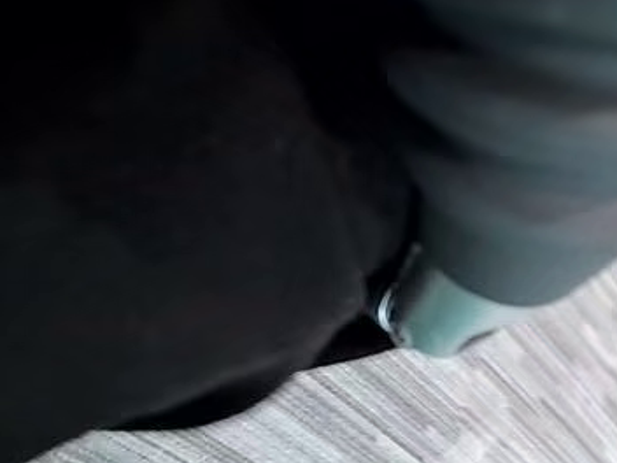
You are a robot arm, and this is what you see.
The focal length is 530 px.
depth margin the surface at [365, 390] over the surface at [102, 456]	8.3 inches
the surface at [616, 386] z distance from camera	44.8 inches
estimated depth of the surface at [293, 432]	25.9 inches
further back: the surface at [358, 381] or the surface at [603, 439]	the surface at [603, 439]
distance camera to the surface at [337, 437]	27.5 inches
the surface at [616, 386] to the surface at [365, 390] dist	27.9 inches
